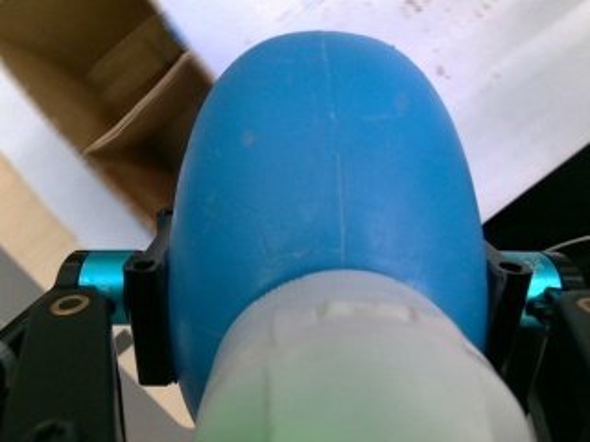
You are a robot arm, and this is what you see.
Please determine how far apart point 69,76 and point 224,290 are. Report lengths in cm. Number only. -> 37.2
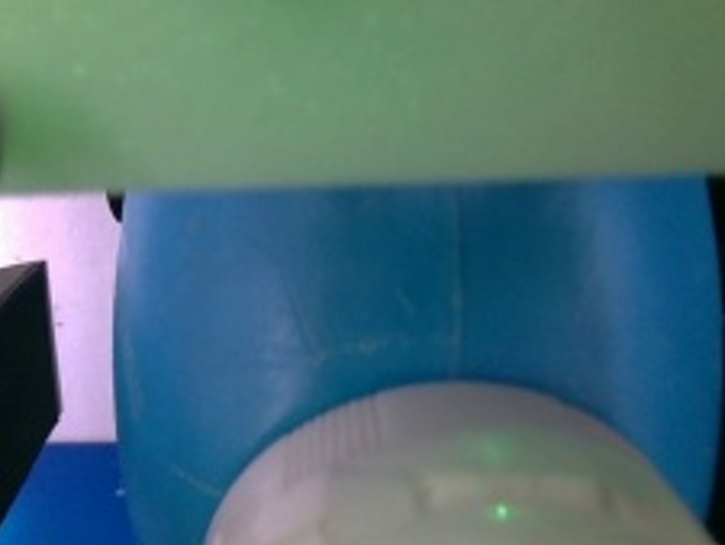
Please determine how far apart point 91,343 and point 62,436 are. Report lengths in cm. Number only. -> 4.7
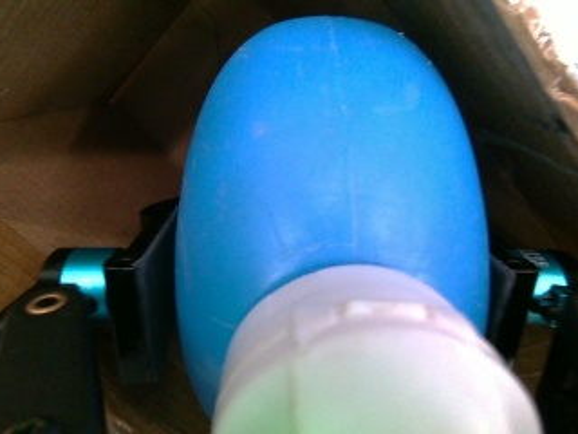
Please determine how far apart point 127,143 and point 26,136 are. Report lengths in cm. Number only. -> 5.6
